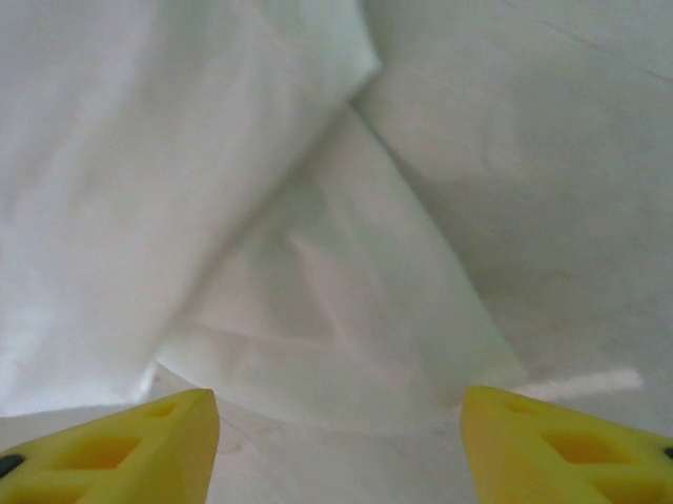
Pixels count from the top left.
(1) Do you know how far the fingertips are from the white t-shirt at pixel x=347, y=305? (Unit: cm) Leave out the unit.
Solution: 4.1
